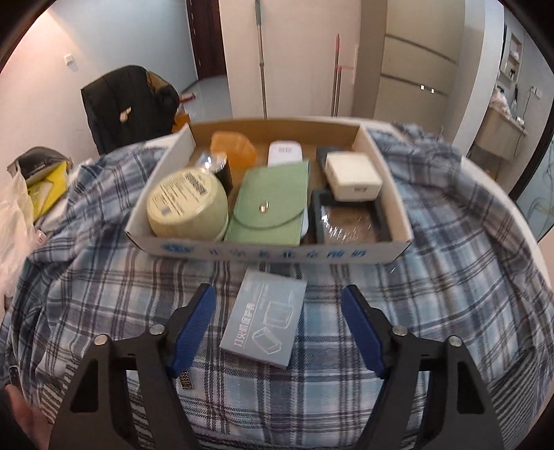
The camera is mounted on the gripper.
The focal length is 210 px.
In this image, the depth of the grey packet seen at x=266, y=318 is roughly 135 millimetres.
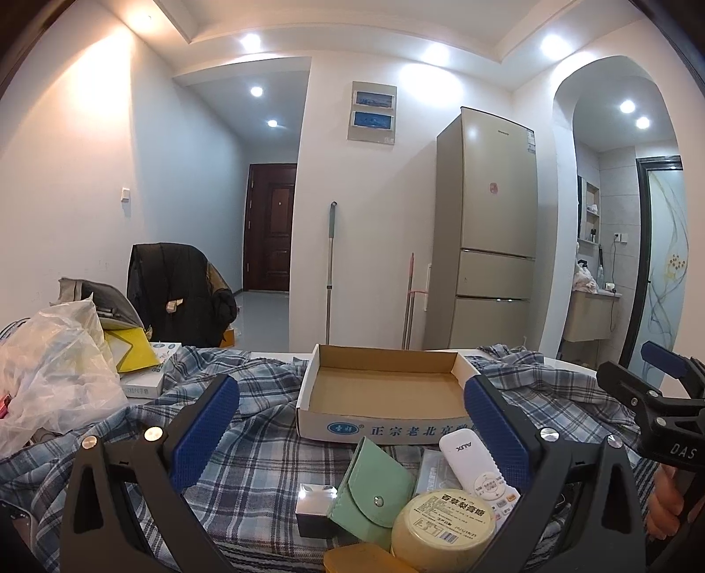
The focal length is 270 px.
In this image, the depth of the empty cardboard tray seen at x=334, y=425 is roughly 249 millimetres.
